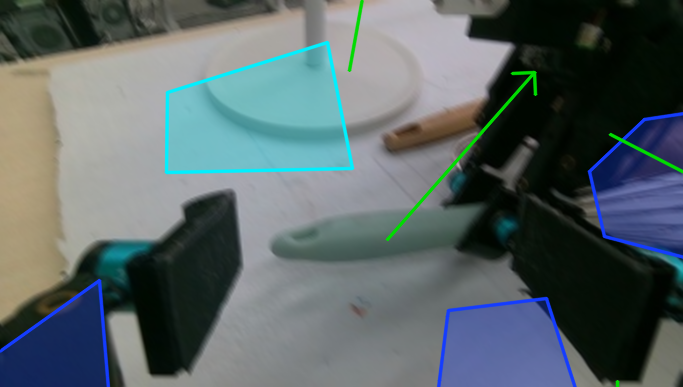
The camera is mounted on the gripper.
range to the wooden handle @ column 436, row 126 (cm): 28
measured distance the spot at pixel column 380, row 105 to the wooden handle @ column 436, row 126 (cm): 5
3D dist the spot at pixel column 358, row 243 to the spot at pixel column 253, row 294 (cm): 7
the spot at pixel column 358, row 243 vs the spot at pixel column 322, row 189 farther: spot at pixel column 322, row 189
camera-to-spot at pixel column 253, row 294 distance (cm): 19
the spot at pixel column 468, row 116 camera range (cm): 29
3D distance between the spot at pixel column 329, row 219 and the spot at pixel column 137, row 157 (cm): 17
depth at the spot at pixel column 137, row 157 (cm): 26
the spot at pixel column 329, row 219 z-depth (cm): 18
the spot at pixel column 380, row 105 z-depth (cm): 30
